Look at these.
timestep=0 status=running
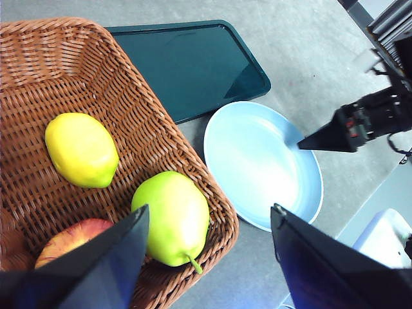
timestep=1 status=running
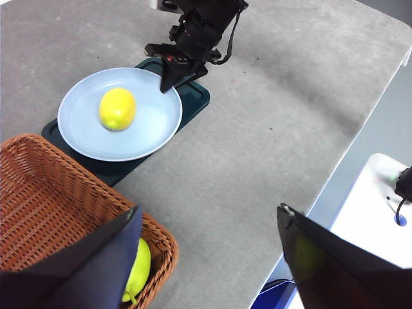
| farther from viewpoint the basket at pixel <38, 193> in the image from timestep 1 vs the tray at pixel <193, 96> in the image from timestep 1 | The tray. |
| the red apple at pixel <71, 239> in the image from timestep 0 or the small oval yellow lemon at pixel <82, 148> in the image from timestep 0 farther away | The small oval yellow lemon. |
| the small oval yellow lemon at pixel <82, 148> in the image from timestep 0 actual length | 3.0 inches. |
